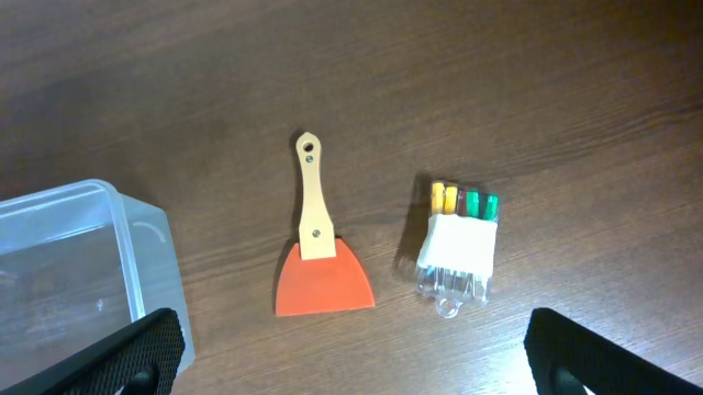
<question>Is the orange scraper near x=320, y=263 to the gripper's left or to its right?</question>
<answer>Left</answer>
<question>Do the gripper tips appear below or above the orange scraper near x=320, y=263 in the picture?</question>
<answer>Below</answer>
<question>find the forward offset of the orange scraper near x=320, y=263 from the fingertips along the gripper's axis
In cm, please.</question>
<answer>22.0 cm</answer>
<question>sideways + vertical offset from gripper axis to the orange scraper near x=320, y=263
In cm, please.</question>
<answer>Left: 2.9 cm and down: 13.5 cm</answer>
